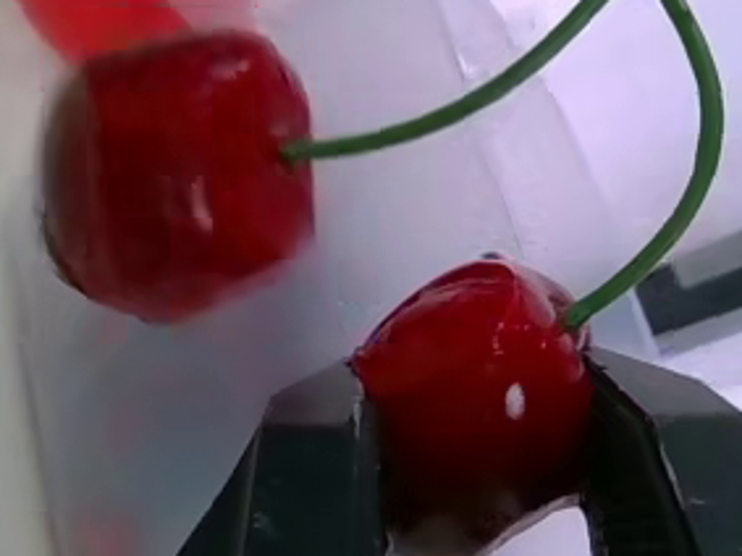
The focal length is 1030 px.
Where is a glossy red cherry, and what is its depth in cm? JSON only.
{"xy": [174, 198], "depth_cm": 9.7}
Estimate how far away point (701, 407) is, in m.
0.083
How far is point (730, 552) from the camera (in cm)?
6.5
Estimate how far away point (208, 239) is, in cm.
10.0
